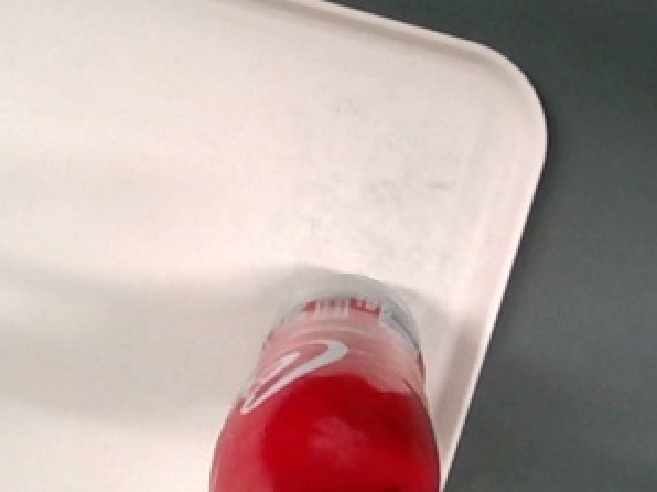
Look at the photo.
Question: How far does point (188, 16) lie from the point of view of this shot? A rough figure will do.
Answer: 310 mm

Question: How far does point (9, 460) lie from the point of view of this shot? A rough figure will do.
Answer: 336 mm

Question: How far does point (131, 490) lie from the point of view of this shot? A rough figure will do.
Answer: 334 mm

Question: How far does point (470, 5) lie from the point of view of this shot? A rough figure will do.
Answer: 303 mm

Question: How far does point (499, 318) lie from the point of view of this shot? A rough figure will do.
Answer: 316 mm

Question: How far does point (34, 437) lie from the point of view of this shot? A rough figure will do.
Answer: 334 mm

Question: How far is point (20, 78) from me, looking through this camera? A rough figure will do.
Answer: 318 mm

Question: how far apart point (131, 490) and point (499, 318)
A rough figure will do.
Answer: 158 mm

